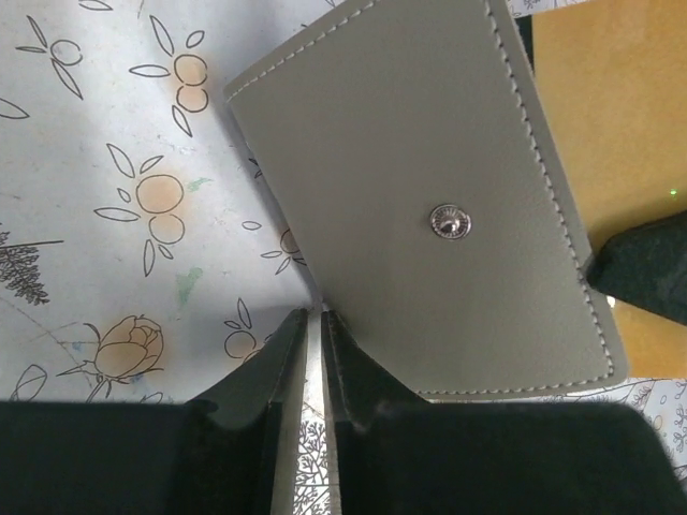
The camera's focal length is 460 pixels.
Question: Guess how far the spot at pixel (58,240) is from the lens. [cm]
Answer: 11.5

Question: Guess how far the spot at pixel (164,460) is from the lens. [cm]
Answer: 3.4

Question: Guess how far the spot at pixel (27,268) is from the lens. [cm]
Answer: 11.2

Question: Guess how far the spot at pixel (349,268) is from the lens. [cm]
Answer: 13.0

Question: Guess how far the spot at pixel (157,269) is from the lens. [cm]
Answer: 12.8

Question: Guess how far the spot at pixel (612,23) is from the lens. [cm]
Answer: 8.3

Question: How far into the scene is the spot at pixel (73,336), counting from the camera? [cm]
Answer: 11.8

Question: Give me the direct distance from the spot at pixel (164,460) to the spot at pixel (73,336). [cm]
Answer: 10.1

